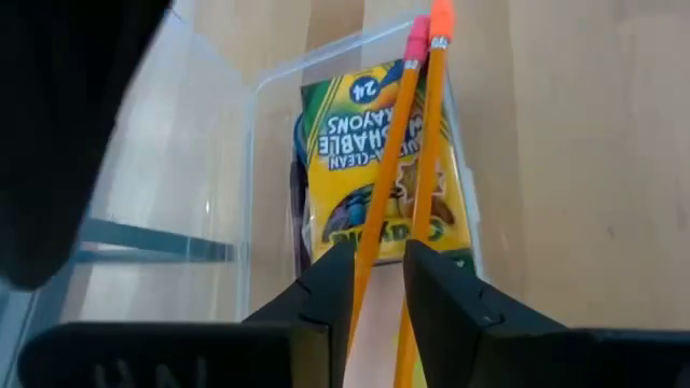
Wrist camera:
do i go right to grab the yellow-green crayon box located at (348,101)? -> No.
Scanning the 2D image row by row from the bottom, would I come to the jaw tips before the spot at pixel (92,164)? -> Yes.
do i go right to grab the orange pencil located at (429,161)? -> Yes.
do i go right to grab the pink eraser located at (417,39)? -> Yes.
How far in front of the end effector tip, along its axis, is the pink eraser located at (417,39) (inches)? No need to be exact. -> 3 in.
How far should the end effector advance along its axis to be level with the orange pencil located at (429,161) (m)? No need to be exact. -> 0.05 m.
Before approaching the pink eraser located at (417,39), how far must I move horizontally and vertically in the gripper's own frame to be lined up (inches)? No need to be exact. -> Right: 1 in / up: 3 in.
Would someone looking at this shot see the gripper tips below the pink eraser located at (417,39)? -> Yes.
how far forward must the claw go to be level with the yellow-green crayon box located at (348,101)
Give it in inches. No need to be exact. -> 3 in.
